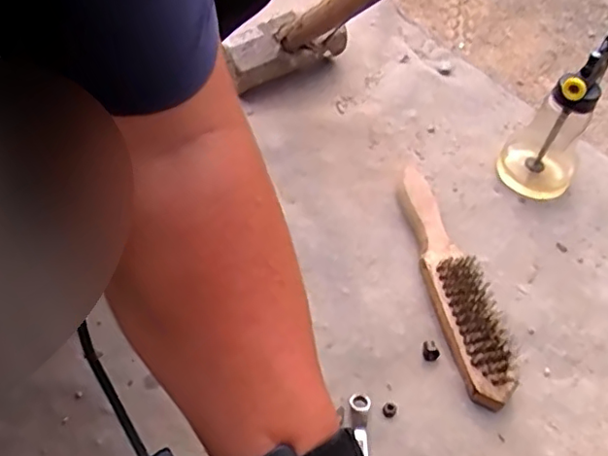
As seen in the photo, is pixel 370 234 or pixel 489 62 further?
pixel 489 62

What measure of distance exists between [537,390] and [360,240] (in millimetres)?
212

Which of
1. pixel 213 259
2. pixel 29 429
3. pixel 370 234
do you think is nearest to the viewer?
pixel 213 259

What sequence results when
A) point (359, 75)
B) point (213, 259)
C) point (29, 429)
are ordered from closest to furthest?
point (213, 259), point (29, 429), point (359, 75)

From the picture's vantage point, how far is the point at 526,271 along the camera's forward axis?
1.872 ft

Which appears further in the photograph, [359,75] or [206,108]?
[359,75]

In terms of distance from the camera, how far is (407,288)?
0.56 meters

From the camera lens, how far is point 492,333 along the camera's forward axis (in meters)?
0.50

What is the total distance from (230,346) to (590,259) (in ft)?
1.44

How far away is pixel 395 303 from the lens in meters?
0.55

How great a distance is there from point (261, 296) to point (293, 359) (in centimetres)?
3.3

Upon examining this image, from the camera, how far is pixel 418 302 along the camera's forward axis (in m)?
0.55

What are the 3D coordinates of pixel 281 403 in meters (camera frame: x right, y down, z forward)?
(-0.010, 0.081, 0.275)

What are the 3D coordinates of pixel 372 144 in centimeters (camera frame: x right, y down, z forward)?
(7.7, -9.4, 67.9)

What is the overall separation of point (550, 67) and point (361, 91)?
252mm

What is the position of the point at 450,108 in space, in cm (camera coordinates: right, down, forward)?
(17.5, -14.3, 72.5)

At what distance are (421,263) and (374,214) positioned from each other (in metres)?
0.08

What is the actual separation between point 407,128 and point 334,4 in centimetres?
18.1

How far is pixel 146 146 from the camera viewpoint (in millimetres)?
268

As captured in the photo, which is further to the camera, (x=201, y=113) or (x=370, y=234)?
(x=370, y=234)

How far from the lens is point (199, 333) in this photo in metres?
0.28

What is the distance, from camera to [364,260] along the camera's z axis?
1.892 feet

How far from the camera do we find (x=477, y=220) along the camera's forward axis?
0.61 metres
